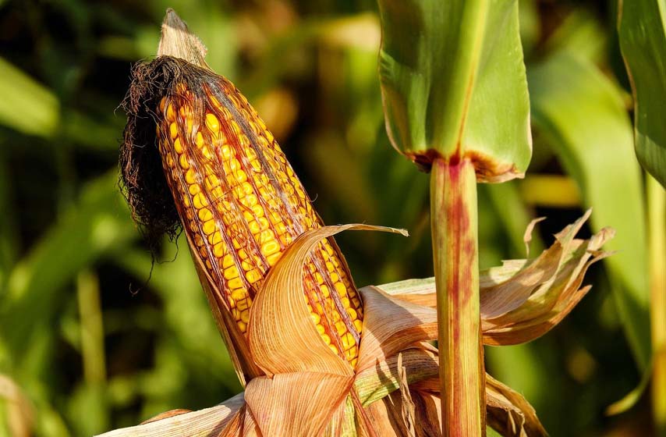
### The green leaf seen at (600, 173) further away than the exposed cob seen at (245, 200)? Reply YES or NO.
YES.

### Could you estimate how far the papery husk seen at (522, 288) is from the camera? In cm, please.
52.3 centimetres.

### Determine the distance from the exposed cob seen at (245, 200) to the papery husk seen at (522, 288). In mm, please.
137 millimetres.

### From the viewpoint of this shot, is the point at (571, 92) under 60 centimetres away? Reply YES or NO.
NO.

